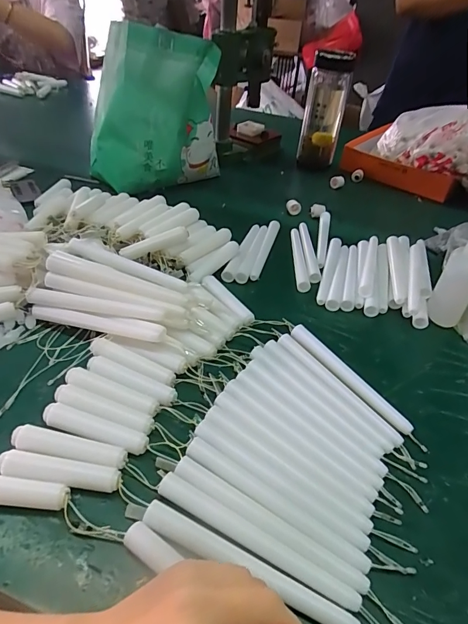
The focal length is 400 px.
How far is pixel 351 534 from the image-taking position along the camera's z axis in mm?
284

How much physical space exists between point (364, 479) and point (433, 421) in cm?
10.4

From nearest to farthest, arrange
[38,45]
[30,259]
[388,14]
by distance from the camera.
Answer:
[30,259] < [38,45] < [388,14]

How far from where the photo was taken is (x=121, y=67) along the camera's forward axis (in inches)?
23.89

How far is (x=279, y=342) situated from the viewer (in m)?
0.424

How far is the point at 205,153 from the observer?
0.708 metres

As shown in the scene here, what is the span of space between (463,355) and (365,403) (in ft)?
0.497

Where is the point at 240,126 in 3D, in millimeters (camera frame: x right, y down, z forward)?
(15, -400, 860)

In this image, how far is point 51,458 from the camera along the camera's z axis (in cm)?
30.6

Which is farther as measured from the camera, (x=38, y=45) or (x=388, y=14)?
(x=388, y=14)

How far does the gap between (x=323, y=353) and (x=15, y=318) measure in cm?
33.3

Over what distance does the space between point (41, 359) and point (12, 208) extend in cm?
29.5

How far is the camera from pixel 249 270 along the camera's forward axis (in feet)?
1.720

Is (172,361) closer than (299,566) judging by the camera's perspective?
No

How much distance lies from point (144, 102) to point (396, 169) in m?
0.472

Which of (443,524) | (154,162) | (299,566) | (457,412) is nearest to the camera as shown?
(299,566)

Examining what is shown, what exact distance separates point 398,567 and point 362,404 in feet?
0.443

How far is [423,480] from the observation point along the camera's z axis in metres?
0.324

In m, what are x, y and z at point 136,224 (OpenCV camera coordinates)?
(-0.132, -0.118, 0.540)

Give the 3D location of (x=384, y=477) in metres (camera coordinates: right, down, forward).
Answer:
(0.121, 0.133, 0.321)

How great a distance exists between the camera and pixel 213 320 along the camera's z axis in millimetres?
436

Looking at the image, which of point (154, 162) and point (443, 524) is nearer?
point (443, 524)

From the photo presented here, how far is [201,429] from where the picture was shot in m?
0.336
